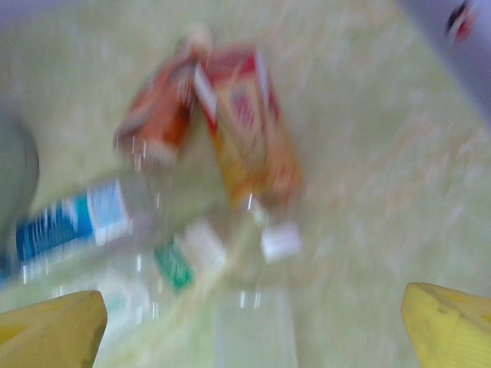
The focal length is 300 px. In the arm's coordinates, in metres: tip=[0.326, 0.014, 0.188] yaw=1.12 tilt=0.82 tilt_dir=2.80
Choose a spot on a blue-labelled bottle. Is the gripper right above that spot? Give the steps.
Blue-labelled bottle: pixel (69, 222)
Spot straight below the gripper: (276, 302)
Error right in the image ≈ -0.158 m
Error up in the image ≈ 0.061 m
Image right, in the arm's axes = (cos(yaw), sin(yaw)) = (cos(1.12), sin(1.12)) = (0.436, 0.900)
Image up, in the arm's axes = (-sin(yaw), cos(yaw)) = (-0.900, 0.436)
Move = error right * image right + error up * image up = -0.158 * (0.436, 0.900) + 0.061 * (-0.900, 0.436) = (-0.124, -0.116) m
Target = tip + move = (0.326, 0.014) + (-0.124, -0.116) = (0.202, -0.102) m
Length of the move = sqrt((-0.124)^2 + (-0.116)^2) = 0.170 m
Lined up (within 0.02 m)? 0.170 >= 0.02, so no
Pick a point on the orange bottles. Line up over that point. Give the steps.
Orange bottles: pixel (249, 130)
Spot straight below the gripper: (276, 302)
Error right in the image ≈ -0.012 m
Error up in the image ≈ 0.128 m
Image right, in the arm's axes = (cos(yaw), sin(yaw)) = (cos(1.12), sin(1.12)) = (0.436, 0.900)
Image up, in the arm's axes = (-sin(yaw), cos(yaw)) = (-0.900, 0.436)
Move = error right * image right + error up * image up = -0.012 * (0.436, 0.900) + 0.128 * (-0.900, 0.436) = (-0.120, 0.045) m
Target = tip + move = (0.326, 0.014) + (-0.120, 0.045) = (0.206, 0.059) m
Length of the move = sqrt((-0.120)^2 + 0.045^2) = 0.128 m
Already lined up (within 0.02 m)? 0.128 >= 0.02, so no
